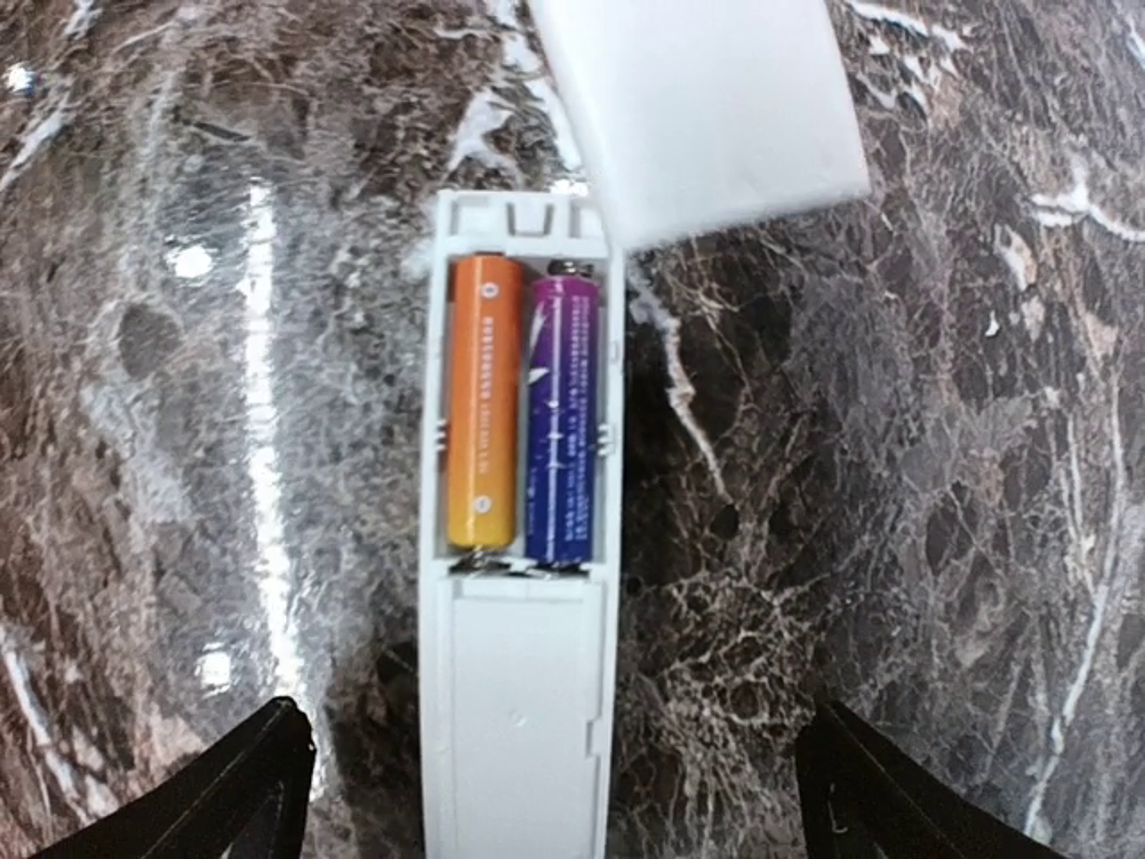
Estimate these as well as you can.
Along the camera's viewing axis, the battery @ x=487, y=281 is 8.6 centimeters out.
